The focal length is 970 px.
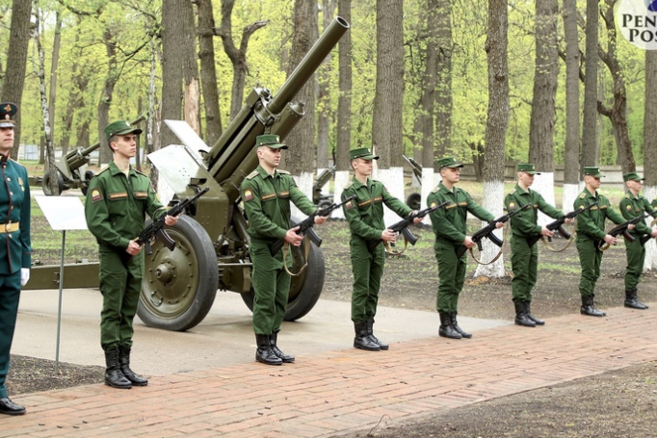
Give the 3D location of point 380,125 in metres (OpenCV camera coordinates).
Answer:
(1.06, -1.93, 19.91)

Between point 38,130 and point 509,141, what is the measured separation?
27.9 metres

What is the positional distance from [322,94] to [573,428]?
33.6 m

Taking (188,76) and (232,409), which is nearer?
(232,409)

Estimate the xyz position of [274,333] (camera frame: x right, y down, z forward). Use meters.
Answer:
(-0.49, 1.03, 8.68)

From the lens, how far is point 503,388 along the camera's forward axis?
307 inches

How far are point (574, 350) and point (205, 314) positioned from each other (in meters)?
3.76

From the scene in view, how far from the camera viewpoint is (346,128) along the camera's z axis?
29.0m

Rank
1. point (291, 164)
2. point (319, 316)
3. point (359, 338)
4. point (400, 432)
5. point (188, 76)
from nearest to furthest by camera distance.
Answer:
point (400, 432), point (359, 338), point (319, 316), point (188, 76), point (291, 164)

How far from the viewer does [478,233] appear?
414 inches

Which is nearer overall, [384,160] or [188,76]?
[188,76]

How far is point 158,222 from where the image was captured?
7774mm

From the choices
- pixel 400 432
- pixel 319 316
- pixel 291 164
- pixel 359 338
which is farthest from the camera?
pixel 291 164

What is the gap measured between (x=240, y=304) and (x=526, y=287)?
142 inches

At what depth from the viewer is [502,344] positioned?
32.9 ft

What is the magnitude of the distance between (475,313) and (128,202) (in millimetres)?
5934

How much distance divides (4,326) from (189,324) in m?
3.51

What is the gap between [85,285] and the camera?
402 inches

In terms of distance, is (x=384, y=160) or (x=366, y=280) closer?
(x=366, y=280)

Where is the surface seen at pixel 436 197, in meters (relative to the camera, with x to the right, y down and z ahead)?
(1.16, -0.23, 10.31)

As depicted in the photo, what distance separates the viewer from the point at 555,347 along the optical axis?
9.91 m

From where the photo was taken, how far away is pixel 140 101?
48687 millimetres

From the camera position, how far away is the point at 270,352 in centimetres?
853
